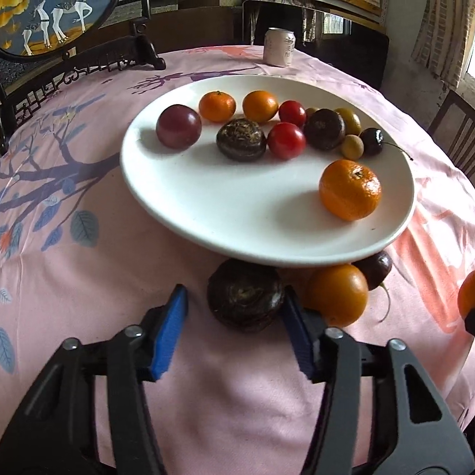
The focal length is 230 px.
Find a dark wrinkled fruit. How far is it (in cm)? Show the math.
Position in the image: (244, 294)
Edges: (206, 288), (281, 304)
Span in the image = √((281 - 206)² + (304 - 288)²) = 77 px
Physical span ≈ 3.8 cm
Distance = focal length · physical span / span in the image = 230 · 3.8 / 77 = 11.4 cm
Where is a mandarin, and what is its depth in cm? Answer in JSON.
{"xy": [349, 189], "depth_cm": 12.7}
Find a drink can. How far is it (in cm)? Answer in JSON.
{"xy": [279, 46], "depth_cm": 34.2}
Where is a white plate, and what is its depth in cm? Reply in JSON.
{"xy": [233, 204], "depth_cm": 15.5}
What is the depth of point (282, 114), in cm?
20.1
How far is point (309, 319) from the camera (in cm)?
8.6
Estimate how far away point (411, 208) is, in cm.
12.3
